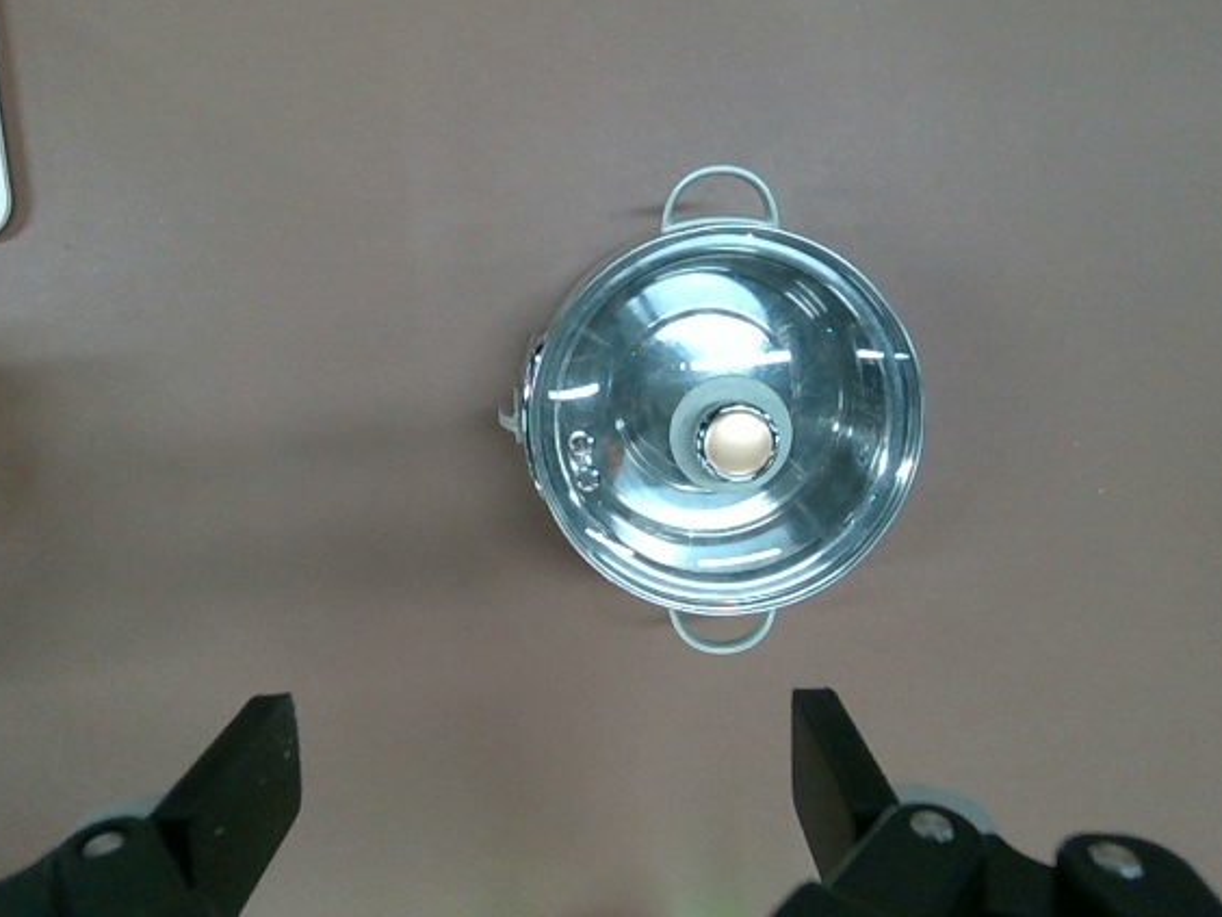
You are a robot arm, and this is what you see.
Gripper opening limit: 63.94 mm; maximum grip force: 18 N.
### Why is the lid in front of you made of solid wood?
It isn't; the lid is see-through.

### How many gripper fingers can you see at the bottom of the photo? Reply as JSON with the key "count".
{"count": 2}

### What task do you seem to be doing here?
Possibly reaching for the lidded container.

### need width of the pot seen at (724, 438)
Around 245 mm across.

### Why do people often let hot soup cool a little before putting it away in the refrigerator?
Very hot soup can warm up the other food stored inside.

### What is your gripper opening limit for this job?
63.94 mm

